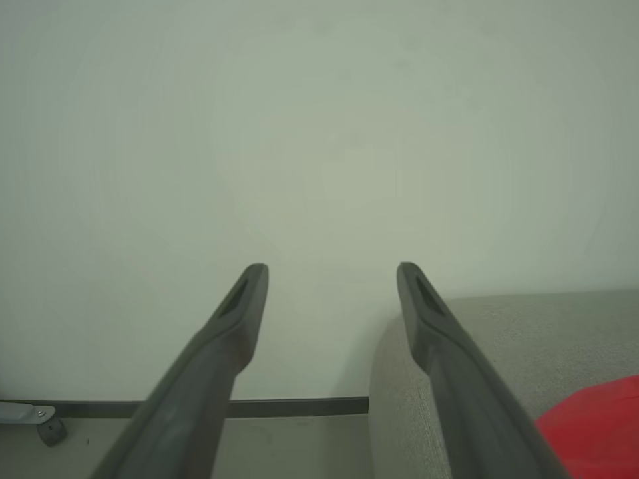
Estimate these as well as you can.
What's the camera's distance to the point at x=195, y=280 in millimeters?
About 578 millimetres
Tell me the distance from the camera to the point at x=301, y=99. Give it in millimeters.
About 455 millimetres
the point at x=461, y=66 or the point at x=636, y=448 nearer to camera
The point at x=636, y=448
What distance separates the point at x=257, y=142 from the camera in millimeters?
About 482 millimetres
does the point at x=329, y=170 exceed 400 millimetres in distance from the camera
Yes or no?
Yes
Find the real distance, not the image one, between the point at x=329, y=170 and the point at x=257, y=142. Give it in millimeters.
About 109 millimetres
